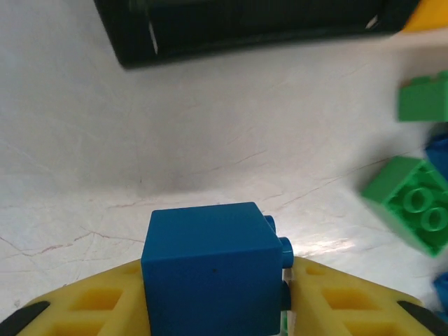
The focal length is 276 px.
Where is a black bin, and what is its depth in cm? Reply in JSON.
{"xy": [252, 29], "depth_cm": 10.5}
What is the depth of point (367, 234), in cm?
16.6
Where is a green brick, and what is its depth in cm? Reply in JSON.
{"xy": [423, 98], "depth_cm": 13.8}
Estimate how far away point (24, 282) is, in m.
0.144
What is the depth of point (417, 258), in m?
0.173
